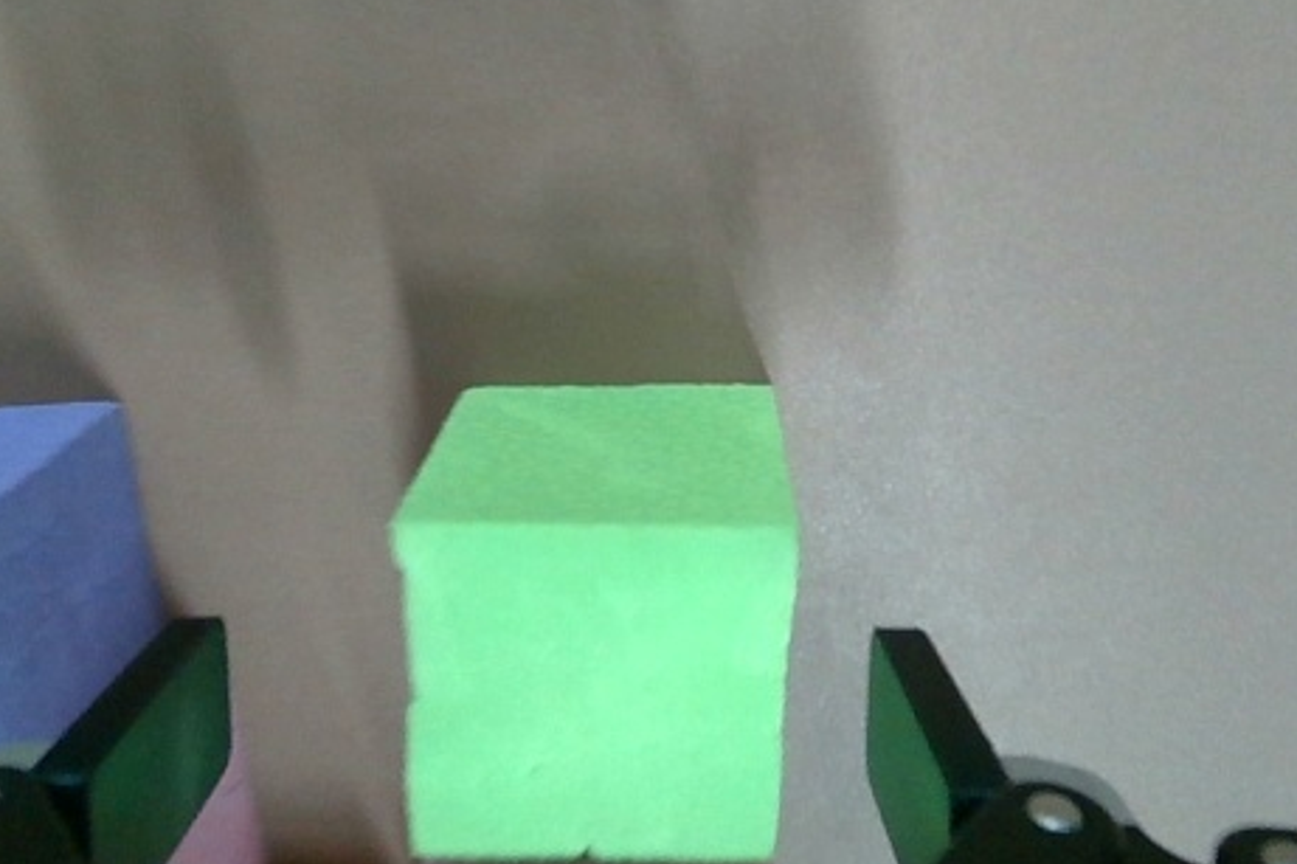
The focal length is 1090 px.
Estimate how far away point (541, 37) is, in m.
0.20
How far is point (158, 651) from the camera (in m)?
0.14
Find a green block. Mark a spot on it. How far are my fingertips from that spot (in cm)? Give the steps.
Where the fingertips would meet: pixel (551, 683), depth ≈ 16.4 cm
Green block: pixel (595, 538), depth ≈ 15.2 cm
Forward = object depth − fingertip depth = 15.2 − 16.4 = -1.2 cm
Right of the fingertips ≈ 0.7 cm
Down from the fingertips ≈ -2.5 cm
Straight-line distance = √(forward² + right² + down²) = √((-1.2)² + 0.7² + (-2.5)²) = 2.9 cm
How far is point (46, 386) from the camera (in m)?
0.22
